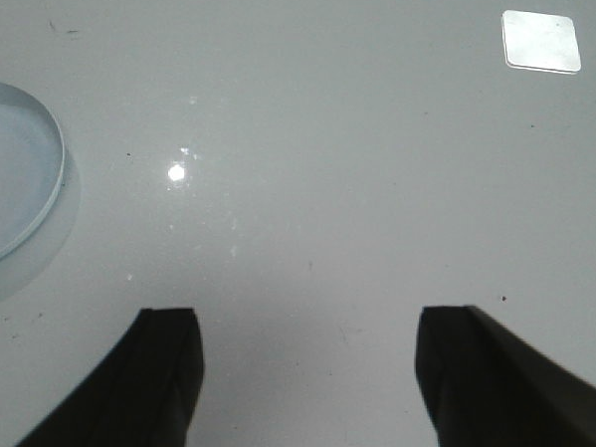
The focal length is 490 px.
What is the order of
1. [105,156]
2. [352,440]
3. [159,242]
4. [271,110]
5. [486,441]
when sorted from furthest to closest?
[271,110]
[105,156]
[159,242]
[352,440]
[486,441]

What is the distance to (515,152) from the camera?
443 mm

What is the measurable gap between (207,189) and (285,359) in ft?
0.501

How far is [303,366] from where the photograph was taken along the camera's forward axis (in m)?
0.353

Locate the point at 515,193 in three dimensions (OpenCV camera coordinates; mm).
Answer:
(188, -26, 424)

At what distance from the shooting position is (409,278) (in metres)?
0.386

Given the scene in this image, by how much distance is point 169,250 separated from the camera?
0.384 metres

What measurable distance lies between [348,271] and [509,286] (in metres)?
0.127

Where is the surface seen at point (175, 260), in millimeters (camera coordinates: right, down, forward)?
(-95, 28, 381)

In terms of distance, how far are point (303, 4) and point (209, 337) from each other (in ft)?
1.157

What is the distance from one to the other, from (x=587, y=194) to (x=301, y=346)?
0.282 metres

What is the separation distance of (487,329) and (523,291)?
32.0cm

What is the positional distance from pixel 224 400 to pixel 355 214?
175 mm

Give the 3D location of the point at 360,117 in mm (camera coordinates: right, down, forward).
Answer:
(58, -97, 450)

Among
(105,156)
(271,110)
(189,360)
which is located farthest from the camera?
(271,110)

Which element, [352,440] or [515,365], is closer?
[515,365]

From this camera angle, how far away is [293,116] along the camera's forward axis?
0.446 metres

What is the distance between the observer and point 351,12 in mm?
507

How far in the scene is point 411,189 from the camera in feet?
1.379

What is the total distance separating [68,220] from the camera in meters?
0.390

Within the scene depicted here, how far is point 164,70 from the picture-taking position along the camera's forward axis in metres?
0.461

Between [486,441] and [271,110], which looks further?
[271,110]

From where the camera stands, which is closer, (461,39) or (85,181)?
(85,181)
